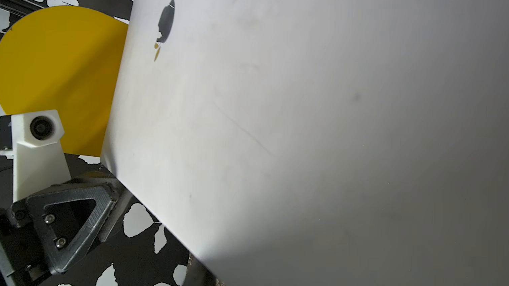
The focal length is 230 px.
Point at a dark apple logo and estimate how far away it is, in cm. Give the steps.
Pixel: (165, 32)
Edges: (156, 59), (171, 0)
Size in pixels = √((171 - 156)² + (59 - 0)²) = 61 px
Actual size ≈ 4.0 cm
Depth = focal length · actual size / size in pixels = 230 · 4.0 / 61 = 15.1 cm
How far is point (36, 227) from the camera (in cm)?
18.3
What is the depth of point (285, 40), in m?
0.06
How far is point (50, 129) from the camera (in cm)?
22.0
